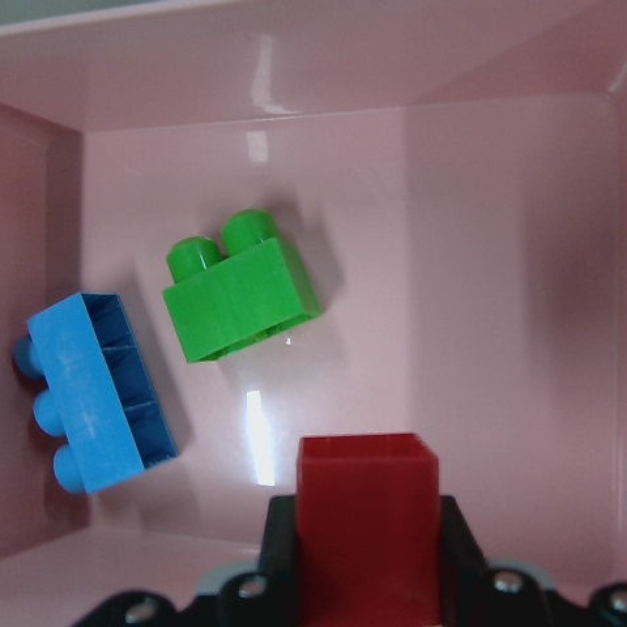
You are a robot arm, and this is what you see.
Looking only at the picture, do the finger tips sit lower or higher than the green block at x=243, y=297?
lower

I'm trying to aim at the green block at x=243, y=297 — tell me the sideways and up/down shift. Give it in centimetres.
left: 4.6 centimetres, up: 5.1 centimetres

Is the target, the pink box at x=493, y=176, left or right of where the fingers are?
right

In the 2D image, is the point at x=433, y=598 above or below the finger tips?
below

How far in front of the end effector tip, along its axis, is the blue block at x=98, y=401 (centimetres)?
about 14.3 centimetres

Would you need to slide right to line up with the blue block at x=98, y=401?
no

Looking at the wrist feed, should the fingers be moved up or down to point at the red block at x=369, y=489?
up

